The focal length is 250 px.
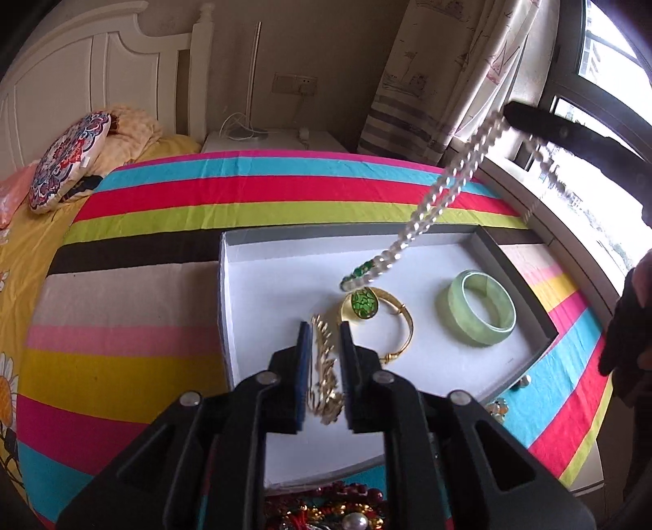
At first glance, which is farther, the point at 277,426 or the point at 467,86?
the point at 467,86

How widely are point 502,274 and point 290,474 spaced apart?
288mm

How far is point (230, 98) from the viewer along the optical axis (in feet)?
2.491

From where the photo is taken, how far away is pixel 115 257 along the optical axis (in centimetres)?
17.7

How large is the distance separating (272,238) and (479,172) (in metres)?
0.626

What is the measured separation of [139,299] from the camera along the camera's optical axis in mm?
157

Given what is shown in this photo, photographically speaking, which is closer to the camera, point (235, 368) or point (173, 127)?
point (235, 368)

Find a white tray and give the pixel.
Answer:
(225,285)

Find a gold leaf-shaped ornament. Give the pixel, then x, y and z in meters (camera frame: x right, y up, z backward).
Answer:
(326, 366), at (0.001, -0.060, -0.146)

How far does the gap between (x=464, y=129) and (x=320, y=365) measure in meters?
0.773

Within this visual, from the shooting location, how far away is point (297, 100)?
0.858 m

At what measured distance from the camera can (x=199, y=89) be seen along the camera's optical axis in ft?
2.180

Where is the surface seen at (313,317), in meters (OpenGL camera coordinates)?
(-0.008, -0.034, -0.176)

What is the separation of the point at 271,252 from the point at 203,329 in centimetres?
8.3

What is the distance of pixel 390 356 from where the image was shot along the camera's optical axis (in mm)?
160

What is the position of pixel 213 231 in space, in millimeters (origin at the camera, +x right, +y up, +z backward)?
(-107, 36, -224)

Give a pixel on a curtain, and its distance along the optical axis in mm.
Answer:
[439,81], 577 mm

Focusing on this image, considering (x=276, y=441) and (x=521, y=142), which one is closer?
(x=276, y=441)

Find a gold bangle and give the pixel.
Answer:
(401, 326)

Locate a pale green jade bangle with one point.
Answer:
[481, 314]

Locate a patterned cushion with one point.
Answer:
[69,164]

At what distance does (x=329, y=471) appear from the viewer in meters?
0.107

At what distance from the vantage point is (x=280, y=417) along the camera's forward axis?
2.48 inches
